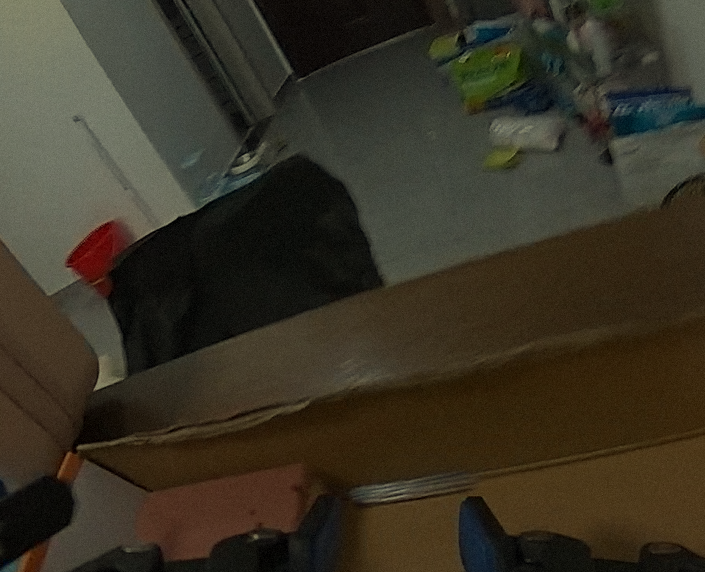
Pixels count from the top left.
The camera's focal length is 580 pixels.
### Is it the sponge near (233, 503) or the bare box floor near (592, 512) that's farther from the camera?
The sponge

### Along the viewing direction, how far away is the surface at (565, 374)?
~0.19 m

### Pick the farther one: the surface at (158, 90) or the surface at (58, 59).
The surface at (158, 90)

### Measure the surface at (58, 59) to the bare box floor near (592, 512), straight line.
~2.71 m

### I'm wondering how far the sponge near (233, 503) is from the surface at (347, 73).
~4.02 m

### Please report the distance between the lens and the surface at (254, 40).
~4.06 m

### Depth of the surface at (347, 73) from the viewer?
~3.93 m

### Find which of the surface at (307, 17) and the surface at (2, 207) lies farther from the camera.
The surface at (307, 17)

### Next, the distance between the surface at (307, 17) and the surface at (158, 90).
~1.93 m

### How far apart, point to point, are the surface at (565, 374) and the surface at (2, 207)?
~3.19 m

